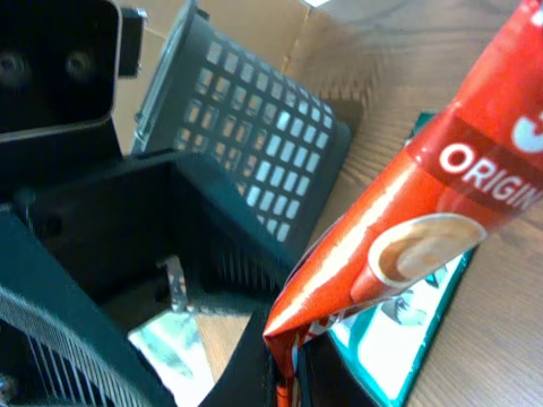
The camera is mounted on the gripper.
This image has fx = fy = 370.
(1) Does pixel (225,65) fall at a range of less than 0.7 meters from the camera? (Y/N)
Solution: Y
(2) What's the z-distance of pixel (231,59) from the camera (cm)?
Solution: About 43.5 centimeters.
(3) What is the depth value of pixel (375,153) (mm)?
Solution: Depth: 490 millimeters.
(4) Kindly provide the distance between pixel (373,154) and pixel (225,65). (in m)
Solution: They're about 0.223 meters apart.
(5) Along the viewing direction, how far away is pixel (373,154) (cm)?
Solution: Roughly 49.1 centimeters from the viewpoint.
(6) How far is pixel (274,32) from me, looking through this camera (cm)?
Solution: It's 88.4 centimeters away.
